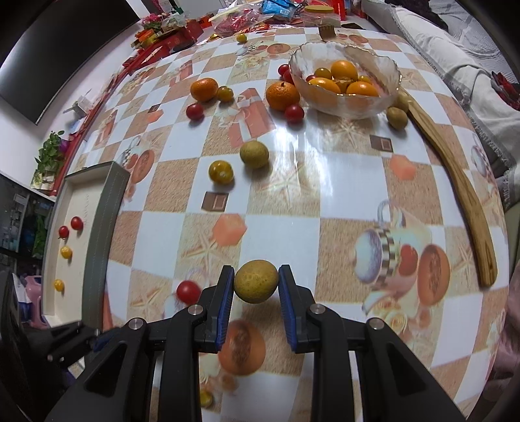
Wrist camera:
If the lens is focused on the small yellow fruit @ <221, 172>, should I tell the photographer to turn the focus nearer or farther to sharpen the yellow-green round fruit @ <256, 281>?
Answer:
Nearer.
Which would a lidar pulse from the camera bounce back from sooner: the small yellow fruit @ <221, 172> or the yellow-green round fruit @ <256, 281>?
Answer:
The yellow-green round fruit.
